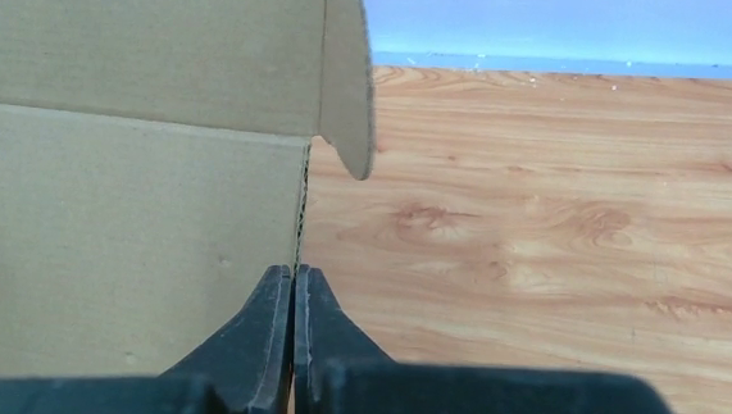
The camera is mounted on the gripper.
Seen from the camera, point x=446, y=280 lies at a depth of 36.1 cm.
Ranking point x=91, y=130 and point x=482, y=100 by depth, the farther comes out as point x=482, y=100.
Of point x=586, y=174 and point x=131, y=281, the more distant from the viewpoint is point x=586, y=174.
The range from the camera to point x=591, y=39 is 48.3 cm.
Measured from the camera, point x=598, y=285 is 36.3 cm away.
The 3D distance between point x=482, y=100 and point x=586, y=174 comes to 9.6 cm.
